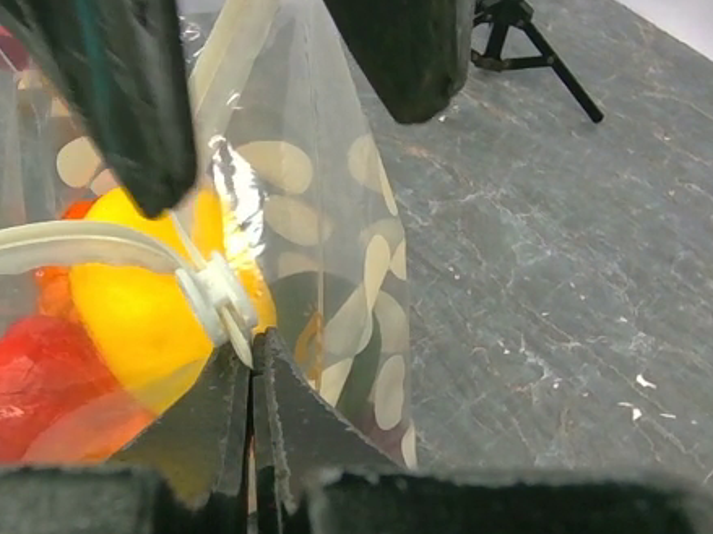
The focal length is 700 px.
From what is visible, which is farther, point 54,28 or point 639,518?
point 54,28

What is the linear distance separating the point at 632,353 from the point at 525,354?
65 mm

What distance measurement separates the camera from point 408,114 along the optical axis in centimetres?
10.9

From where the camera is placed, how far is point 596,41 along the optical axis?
0.733 m

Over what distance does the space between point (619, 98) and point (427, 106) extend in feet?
1.968

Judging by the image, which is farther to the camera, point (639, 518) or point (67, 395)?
point (67, 395)

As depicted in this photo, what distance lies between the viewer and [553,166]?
1.825ft

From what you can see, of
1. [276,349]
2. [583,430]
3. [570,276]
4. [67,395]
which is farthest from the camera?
[570,276]

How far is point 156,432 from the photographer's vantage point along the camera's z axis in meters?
0.087

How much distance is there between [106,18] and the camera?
0.234 ft

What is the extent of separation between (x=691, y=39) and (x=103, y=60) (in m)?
0.817

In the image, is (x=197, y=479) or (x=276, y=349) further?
(x=276, y=349)

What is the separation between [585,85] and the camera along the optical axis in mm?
660

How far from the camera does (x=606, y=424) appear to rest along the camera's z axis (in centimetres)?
38.7

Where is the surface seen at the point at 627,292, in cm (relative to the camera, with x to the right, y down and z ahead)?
(16.7, 1.6, 46.5)

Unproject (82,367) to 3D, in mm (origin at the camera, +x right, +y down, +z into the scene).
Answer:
(-79, 29, 193)

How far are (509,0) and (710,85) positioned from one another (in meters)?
0.227

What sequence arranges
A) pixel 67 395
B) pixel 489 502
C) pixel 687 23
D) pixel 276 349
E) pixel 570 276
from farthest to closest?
pixel 687 23 > pixel 570 276 > pixel 67 395 > pixel 276 349 > pixel 489 502

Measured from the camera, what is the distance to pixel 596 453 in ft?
1.222

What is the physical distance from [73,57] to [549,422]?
34.7 cm

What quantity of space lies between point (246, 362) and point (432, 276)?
334 mm

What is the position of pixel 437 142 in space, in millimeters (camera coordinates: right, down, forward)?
(61, -97, 558)

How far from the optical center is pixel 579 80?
666mm
